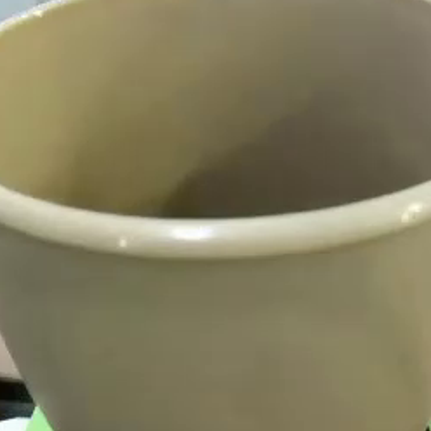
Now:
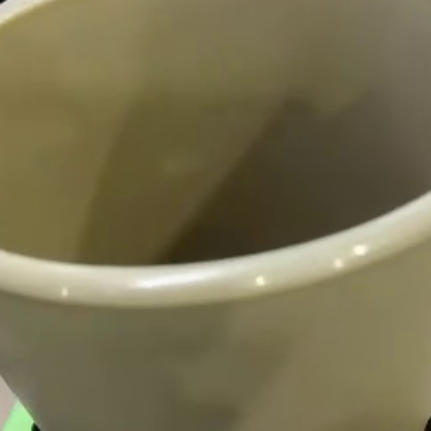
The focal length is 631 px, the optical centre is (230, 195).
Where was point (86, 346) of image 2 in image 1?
on the gripper
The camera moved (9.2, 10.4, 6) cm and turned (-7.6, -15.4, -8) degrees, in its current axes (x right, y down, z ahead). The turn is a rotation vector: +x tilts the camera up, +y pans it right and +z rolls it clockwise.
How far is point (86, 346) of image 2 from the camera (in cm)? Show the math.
In image 1: it moves with the camera, so can't triangulate
Estimated depth: about 6.3 cm
